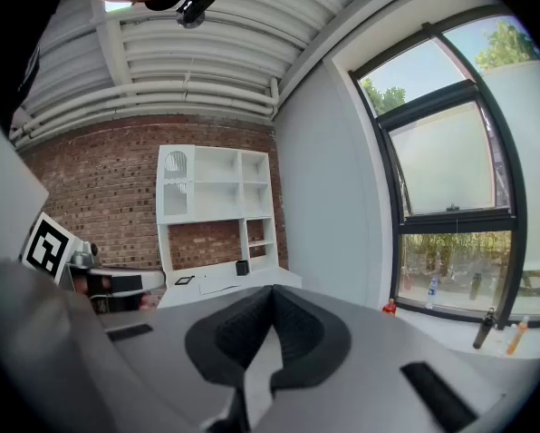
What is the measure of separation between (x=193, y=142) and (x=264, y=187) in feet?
3.236

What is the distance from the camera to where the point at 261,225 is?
1613 millimetres

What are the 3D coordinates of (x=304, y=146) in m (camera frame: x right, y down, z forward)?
(0.366, -0.741, 1.336)

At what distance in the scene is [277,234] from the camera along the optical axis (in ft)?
5.687

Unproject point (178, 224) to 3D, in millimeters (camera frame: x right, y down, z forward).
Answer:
(-920, 79, 1240)

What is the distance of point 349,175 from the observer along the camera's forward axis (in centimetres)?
92.4

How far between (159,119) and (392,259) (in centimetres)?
276.0

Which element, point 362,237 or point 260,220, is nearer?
point 362,237

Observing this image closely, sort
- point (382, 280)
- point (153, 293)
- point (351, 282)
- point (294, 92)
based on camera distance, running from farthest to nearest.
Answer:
point (294, 92)
point (153, 293)
point (351, 282)
point (382, 280)

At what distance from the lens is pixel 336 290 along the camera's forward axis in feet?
3.484

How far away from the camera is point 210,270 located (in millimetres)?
1261

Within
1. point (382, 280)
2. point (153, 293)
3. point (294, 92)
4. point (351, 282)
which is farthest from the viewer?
point (294, 92)

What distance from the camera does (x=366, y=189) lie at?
0.810 m

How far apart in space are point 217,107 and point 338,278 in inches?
86.47

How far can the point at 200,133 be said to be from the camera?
4.604 feet

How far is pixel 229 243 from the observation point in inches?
57.31

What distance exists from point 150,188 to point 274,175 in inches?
58.04

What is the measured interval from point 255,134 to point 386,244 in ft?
6.262

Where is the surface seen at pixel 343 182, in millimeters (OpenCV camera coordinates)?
(575, -264, 975)

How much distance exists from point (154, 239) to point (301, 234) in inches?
61.21

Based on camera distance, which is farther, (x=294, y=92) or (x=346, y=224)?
(x=294, y=92)

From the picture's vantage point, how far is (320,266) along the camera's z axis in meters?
1.245

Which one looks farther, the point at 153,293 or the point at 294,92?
the point at 294,92
